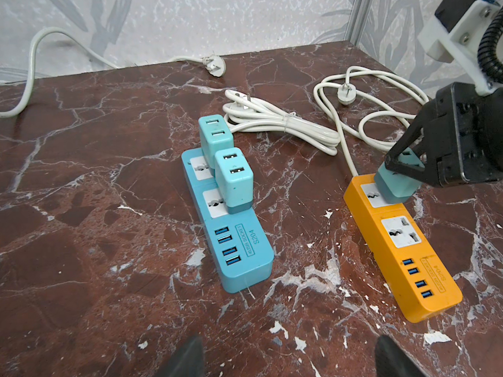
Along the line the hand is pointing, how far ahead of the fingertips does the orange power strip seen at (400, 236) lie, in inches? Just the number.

6.4

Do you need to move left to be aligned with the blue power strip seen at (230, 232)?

Yep.

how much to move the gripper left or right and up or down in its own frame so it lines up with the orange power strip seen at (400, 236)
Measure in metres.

right 0.119, then down 0.059

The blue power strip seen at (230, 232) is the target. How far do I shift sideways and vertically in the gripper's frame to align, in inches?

left 2.2, then down 1.6

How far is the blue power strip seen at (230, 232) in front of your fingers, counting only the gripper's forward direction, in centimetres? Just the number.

14.0

